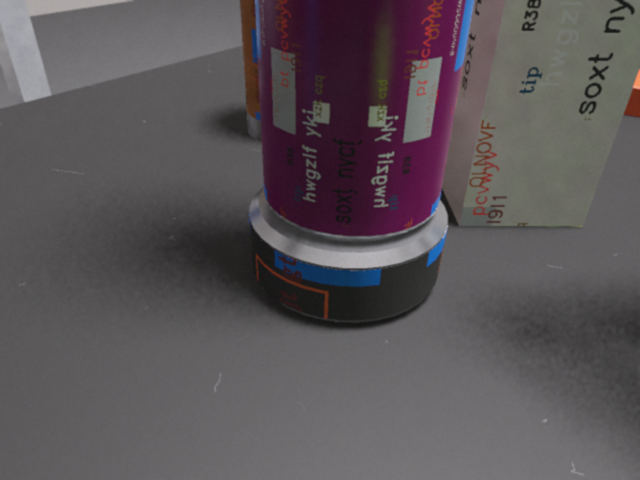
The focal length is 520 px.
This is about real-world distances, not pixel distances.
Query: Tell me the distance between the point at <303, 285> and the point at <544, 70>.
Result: approx. 0.141 meters
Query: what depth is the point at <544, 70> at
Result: approx. 0.227 meters
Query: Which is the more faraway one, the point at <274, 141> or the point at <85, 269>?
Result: the point at <85, 269>
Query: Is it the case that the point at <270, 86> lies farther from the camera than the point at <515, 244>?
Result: no
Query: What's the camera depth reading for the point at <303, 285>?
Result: approx. 0.201 meters
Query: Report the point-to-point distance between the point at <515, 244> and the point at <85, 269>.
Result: approx. 0.206 meters
